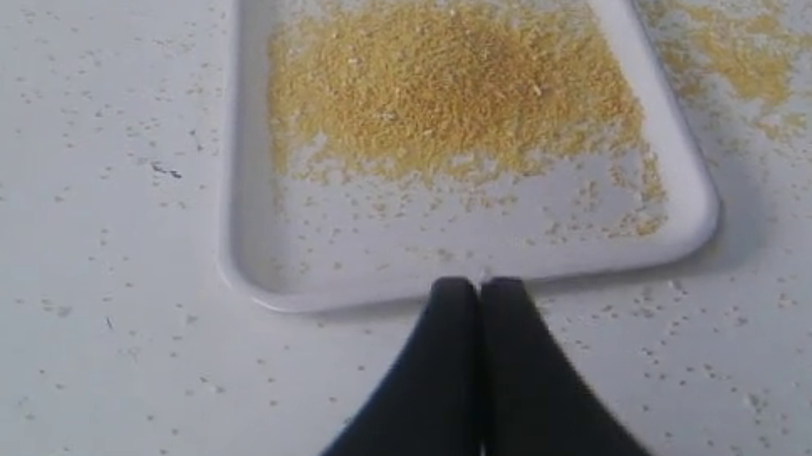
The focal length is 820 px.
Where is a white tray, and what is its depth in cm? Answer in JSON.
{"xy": [297, 247], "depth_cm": 31.6}
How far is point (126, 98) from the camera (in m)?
0.370
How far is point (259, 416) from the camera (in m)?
0.273
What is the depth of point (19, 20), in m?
0.404
